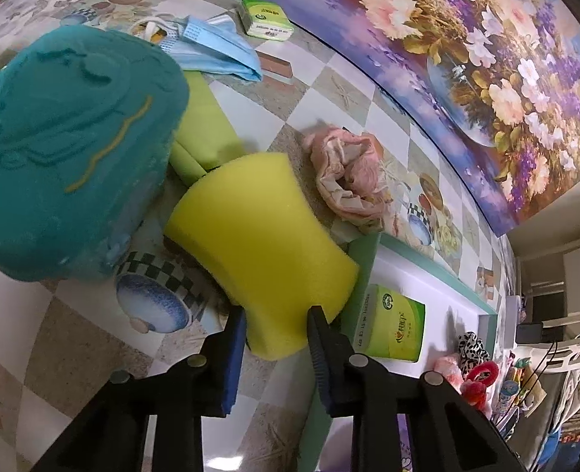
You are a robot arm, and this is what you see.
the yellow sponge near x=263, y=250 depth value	0.12 m.
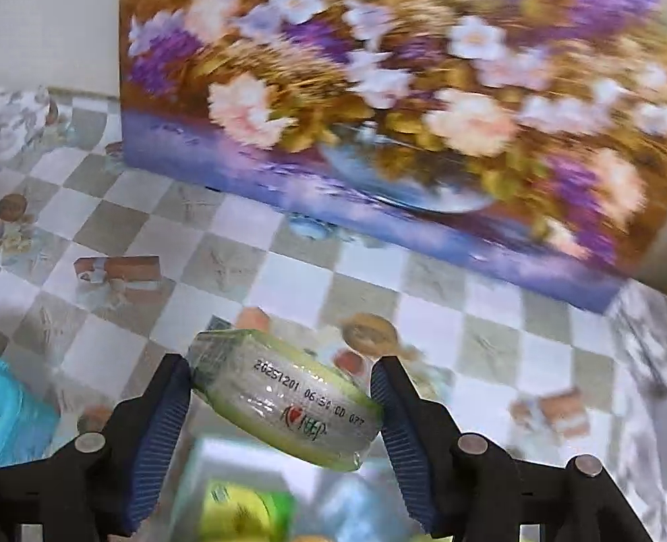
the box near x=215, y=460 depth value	0.29 m.
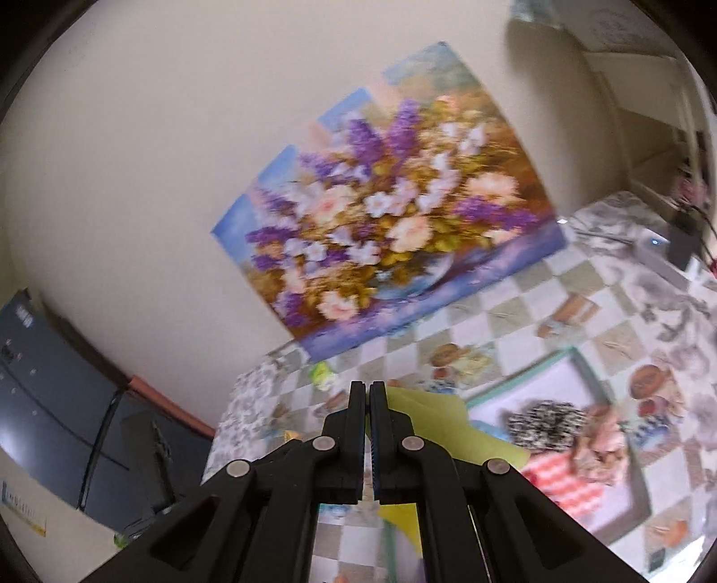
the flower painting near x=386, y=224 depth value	0.44 m.
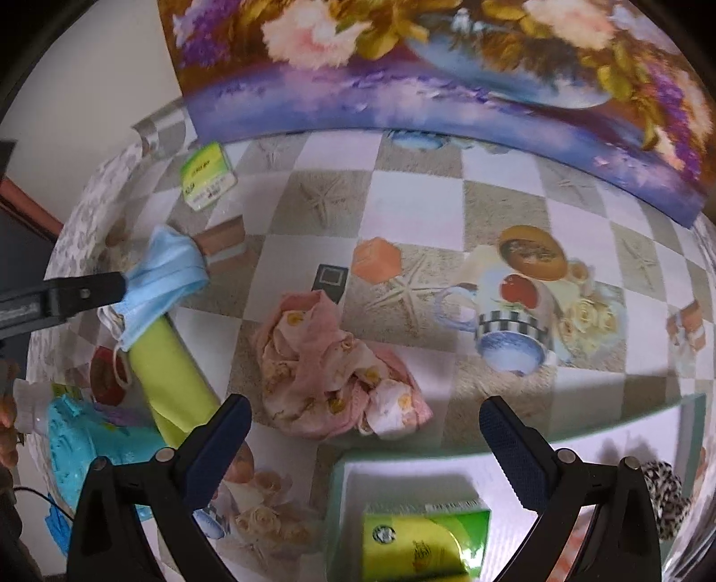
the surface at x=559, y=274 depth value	0.14 m.
